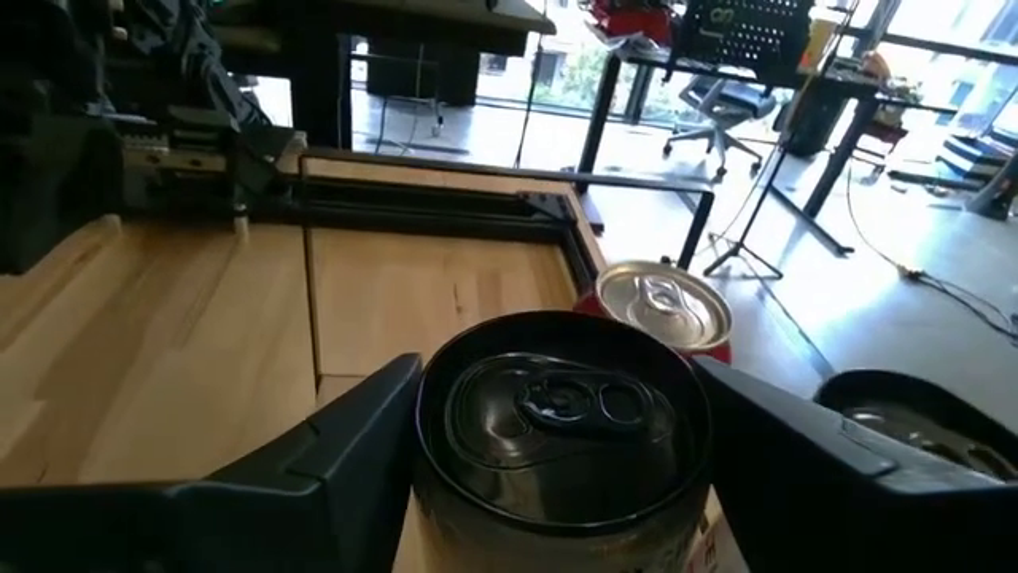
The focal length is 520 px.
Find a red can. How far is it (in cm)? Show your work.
Position in the image: (648, 295)
Endpoints: (598, 278), (729, 331)
Apparent span = sqrt((729 - 598)**2 + (331 - 278)**2) = 141 px
Real span ~ 5.3 cm
Distance = focal length * real span / apparent span = 520 * 5.3 / 141 = 19.5 cm
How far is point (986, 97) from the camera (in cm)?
366.0
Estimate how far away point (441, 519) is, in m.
0.083
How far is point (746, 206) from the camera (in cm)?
285.8
